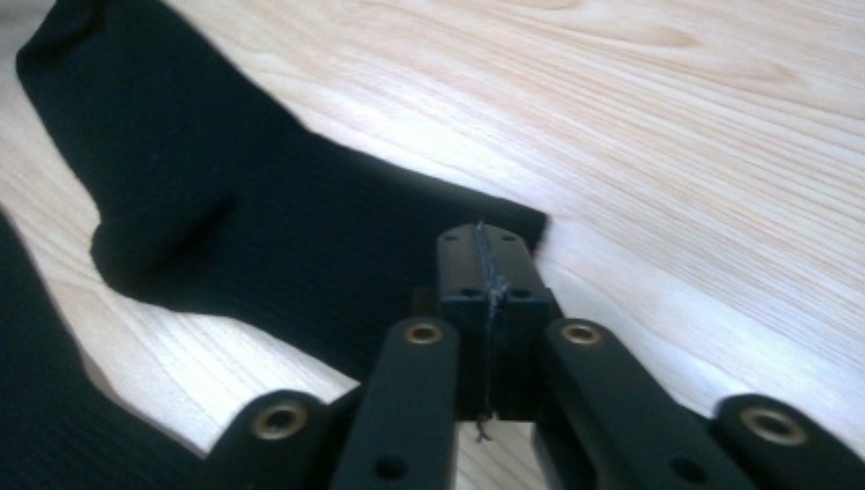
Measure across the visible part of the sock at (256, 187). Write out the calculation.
Actual size ≈ 8.5 cm
Edges: (189, 308), (294, 119)
Size in pixels = √((294 - 189)² + (308 - 119)²) = 216 px
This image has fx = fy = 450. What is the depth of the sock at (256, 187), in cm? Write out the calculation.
Distance = focal length × actual size / size in pixels = 450 × 8.5 / 216 = 17.7 cm
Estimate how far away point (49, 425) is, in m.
0.140
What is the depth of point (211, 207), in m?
0.170
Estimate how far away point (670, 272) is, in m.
0.138
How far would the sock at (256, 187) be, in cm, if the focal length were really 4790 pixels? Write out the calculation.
Distance = focal length × actual size / size in pixels = 4790 × 8.5 / 216 = 188.5 cm
